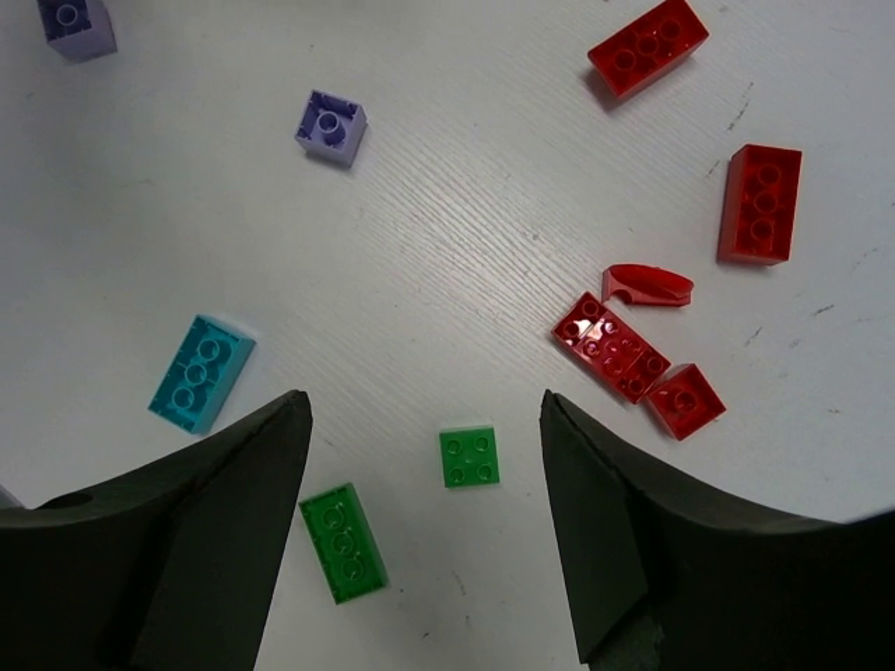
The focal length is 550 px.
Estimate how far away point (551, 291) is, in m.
0.33
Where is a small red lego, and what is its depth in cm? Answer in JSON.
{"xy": [762, 175], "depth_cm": 30.9}
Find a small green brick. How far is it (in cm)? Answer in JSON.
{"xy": [343, 541], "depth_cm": 32.4}
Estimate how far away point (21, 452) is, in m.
0.34
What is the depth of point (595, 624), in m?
0.10
